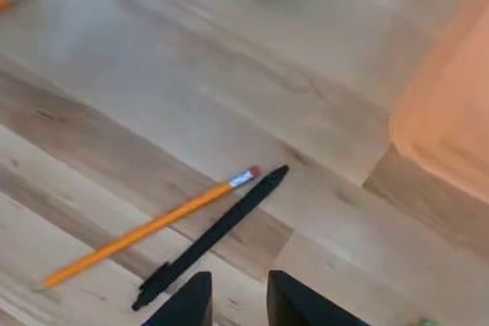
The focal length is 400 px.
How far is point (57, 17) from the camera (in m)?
0.253
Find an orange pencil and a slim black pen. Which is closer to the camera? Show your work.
Orange pencil: pixel (249, 175), depth: about 25.2 cm
Slim black pen: pixel (169, 272), depth: about 27.7 cm
Comparison: 25.2 < 27.7
Closer: orange pencil
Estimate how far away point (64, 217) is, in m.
0.284
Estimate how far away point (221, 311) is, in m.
0.274
